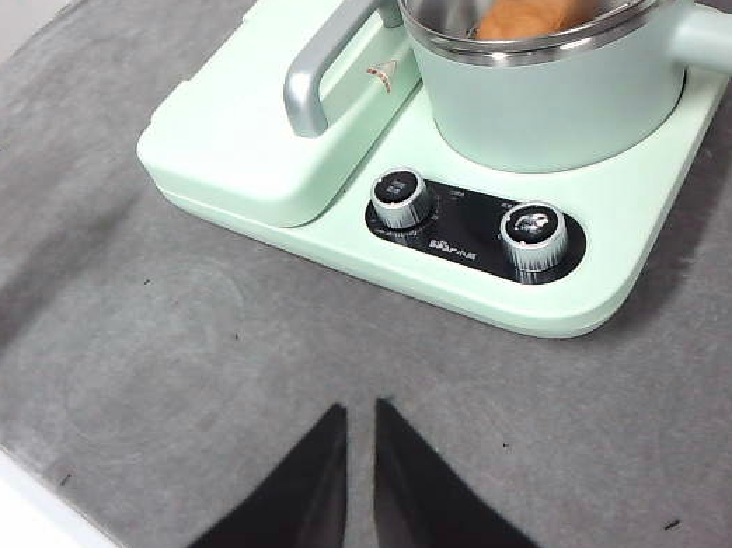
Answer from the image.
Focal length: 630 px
> How much is the distance from the steamer at column 557, row 94 to the spot at column 324, row 174 in mm?
Approximately 147 mm.
> Estimate the camera's range to the spot at column 704, row 34. [mm]
Somewhere near 315 mm.
> Verify: the steamer at column 557, row 94 has smaller depth from the camera than the spot at column 324, row 174.
yep
> the depth at the spot at column 227, row 67 in mm?
The depth is 483 mm.
> For this image, determine the depth of the spot at column 429, row 132. [mm]
424 mm from the camera.
> Can you tell how far the spot at column 711, row 198 is from the camera in mm?
Looks like 396 mm.
> What's the 3D distance the spot at column 170, row 182 to the spot at column 227, row 67 in mm?
About 103 mm, straight-line.
